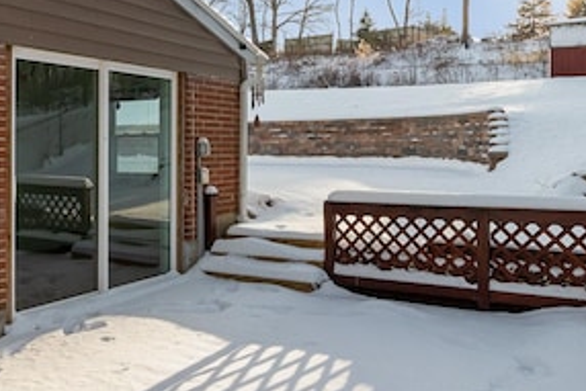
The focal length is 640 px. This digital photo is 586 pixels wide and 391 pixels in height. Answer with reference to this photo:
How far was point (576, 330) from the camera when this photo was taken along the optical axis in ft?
14.9

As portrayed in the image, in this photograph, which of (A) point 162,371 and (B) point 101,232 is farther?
(B) point 101,232

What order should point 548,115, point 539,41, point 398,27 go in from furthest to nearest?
point 398,27 → point 539,41 → point 548,115

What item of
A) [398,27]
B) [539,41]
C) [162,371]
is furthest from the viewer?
[398,27]

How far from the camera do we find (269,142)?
1601 cm

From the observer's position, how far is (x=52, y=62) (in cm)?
501

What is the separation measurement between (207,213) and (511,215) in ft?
10.5

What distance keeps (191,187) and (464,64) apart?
18019mm

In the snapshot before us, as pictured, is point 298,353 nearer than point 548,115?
Yes

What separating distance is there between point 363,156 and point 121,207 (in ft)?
31.2

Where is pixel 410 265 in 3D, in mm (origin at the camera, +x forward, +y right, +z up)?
(6012, 1086, -648)

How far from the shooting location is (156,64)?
6143 millimetres

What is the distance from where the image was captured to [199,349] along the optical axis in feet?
14.2

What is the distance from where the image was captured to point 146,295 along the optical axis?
5.82 meters

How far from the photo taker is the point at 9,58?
454 cm

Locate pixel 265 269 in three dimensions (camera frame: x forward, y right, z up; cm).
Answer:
(636, -29, -73)

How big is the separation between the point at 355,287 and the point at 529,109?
32.1ft

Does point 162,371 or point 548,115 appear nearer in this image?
point 162,371

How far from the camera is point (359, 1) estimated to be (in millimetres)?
33709

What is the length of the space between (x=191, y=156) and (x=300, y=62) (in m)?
18.0

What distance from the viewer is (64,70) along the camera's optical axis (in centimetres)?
514

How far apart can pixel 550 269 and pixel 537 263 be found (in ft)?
0.36

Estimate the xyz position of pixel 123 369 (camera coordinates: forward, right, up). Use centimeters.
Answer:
(387, -104, -106)
